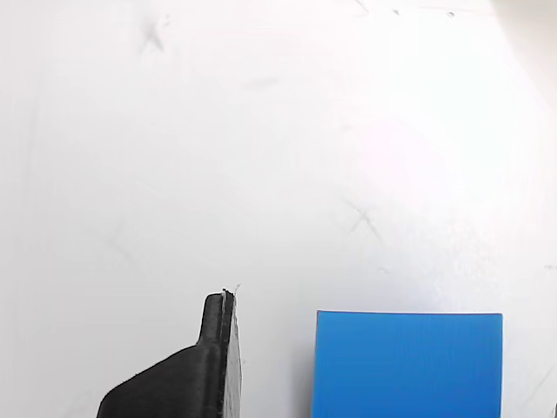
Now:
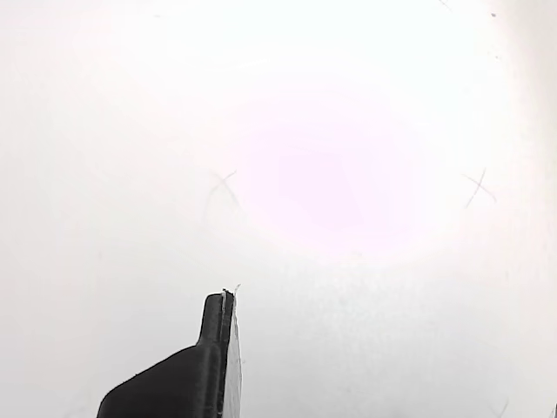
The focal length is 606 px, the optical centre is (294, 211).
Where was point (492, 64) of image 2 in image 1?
out of view
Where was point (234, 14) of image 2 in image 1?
out of view
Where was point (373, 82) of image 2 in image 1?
out of view
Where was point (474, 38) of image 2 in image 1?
out of view
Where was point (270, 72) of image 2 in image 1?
out of view
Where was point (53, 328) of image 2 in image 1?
out of view
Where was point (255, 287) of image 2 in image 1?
out of view
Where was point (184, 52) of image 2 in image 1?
out of view
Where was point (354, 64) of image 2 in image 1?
out of view
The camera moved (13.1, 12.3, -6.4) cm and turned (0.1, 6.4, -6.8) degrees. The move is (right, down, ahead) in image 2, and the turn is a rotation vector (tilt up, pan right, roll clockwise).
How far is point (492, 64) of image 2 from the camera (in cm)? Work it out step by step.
Match in image 1: out of view, so can't triangulate
Depth by eye ≈ 27.3 cm
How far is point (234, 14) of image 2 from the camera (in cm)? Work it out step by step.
Match in image 1: out of view, so can't triangulate
Depth by eye ≈ 27.0 cm
